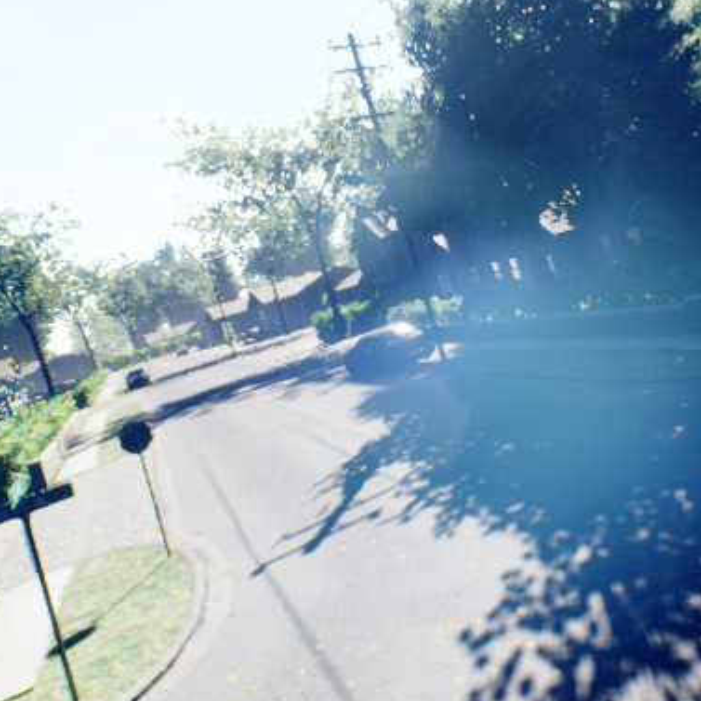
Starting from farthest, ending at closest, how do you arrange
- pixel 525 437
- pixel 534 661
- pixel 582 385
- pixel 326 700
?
pixel 582 385 > pixel 525 437 > pixel 326 700 > pixel 534 661

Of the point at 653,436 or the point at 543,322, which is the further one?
the point at 543,322

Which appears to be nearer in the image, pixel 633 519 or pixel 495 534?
pixel 633 519

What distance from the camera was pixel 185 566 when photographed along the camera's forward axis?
10307mm

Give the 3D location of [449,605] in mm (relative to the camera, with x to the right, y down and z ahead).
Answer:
(1112, 2685, 6856)

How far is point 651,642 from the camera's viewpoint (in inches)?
208

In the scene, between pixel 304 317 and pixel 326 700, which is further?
pixel 304 317

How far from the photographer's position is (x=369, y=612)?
7.28 meters

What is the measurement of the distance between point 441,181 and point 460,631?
16119mm

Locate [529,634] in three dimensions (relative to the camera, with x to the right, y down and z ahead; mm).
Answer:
(1714, 2613, 5924)

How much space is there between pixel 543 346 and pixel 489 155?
20.7ft

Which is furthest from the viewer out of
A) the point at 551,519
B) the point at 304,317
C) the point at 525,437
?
the point at 304,317

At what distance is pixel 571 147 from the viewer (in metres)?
18.4

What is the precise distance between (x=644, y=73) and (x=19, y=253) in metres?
64.4

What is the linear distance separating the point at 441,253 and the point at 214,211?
1616cm

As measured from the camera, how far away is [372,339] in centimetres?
2286

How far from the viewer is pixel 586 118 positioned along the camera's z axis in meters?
19.8

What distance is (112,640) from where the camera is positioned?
8626mm

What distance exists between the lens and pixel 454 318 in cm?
2624

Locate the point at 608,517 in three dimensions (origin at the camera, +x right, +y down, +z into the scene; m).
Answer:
(3.21, 2.00, 7.43)

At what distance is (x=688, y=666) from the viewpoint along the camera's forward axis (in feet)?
16.1

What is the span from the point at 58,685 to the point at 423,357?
1568 cm

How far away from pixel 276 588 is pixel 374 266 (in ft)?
151
